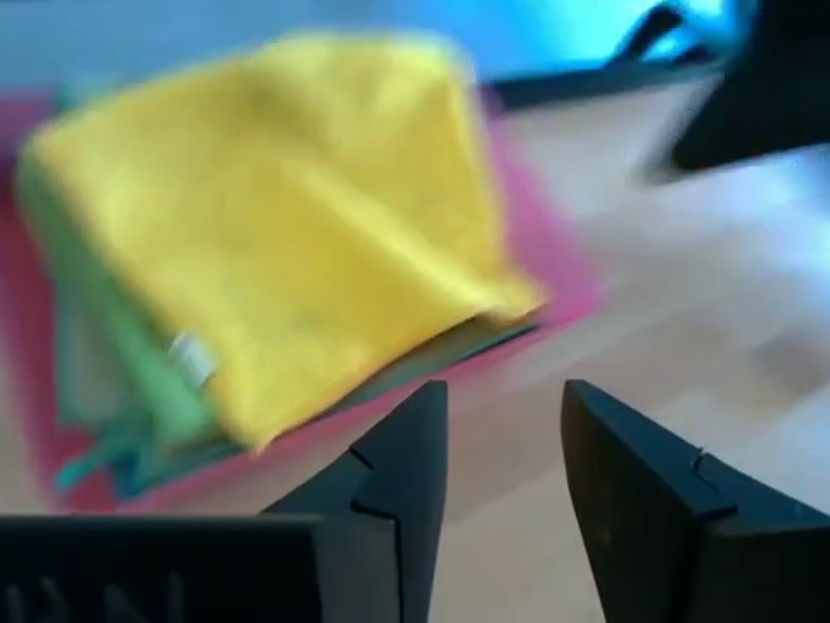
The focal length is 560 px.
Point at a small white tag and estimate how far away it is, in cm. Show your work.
Pixel: (189, 352)
Edges: (177, 338), (209, 377)
Size in pixels = √((209 − 177)² + (377 − 338)²) = 50 px
Real size ≈ 1.9 cm
Distance = focal length × real size ÷ size in pixels = 560 × 1.9 ÷ 50 = 21.3 cm
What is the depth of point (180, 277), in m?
0.216
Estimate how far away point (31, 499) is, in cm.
23.2
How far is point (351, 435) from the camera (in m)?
0.286
